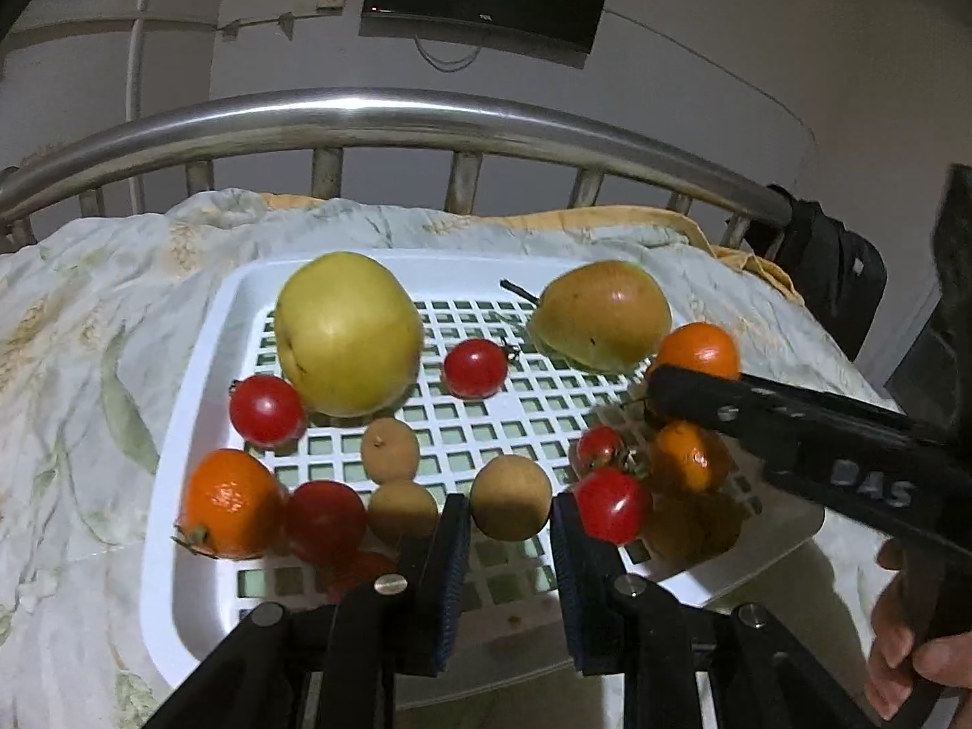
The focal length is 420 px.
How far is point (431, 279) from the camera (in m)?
0.272
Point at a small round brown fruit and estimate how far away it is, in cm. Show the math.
Position in the image: (512, 489)
Edges: (504, 540), (517, 455)
Size in pixels = sqrt((517 - 504)^2 + (540 - 455)^2) = 86 px
Physical size ≈ 2.5 cm
Distance from the camera = focal length * physical size / size in pixels = 420 * 2.5 / 86 = 12.2 cm
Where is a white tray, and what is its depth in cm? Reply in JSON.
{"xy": [195, 599], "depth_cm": 9.7}
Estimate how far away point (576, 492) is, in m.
0.159
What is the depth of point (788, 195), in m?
0.510
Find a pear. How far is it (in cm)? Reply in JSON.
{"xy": [606, 313], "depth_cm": 21.7}
